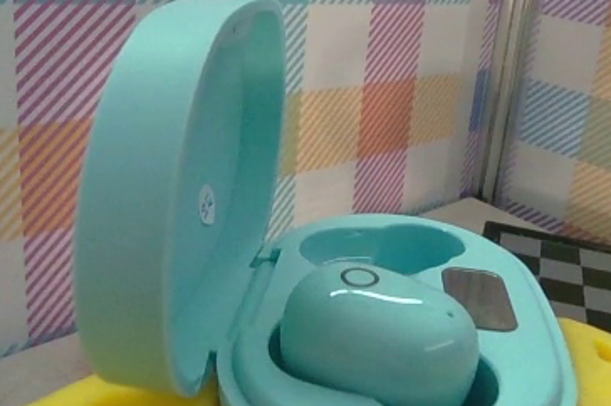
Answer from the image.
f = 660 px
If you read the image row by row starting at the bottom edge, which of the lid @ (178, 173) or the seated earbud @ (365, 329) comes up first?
the seated earbud
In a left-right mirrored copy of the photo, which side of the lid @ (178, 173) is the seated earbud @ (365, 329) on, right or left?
left
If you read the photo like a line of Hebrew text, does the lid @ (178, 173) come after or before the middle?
after
